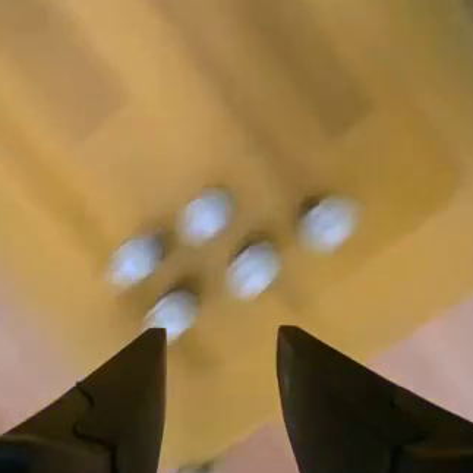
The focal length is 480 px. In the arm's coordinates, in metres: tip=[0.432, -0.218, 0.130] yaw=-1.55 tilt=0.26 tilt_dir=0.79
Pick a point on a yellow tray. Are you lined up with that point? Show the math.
Yellow tray: at (76, 88)
Where the gripper would land: (248, 280)
Error right in the image ≈ -0.085 m
Error up in the image ≈ 0.086 m
Image right, in the arm's axes = (cos(yaw), sin(yaw)) = (cos(-1.55), sin(-1.55)) = (0.021, -1.000)
Image up, in the arm's axes = (-sin(yaw), cos(yaw)) = (1.000, 0.021)
Move = error right · image right + error up · image up = -0.085 · (0.021, -1.000) + 0.086 · (1.000, 0.021) = (0.084, 0.087) m
New position = tip + move = (0.432, -0.218) + (0.084, 0.087) = (0.516, -0.131) m
Distance to move = √(0.084² + 0.087²) = 0.121 m
Lined up (within 0.02 m)? 0.121 ≥ 0.02, so no
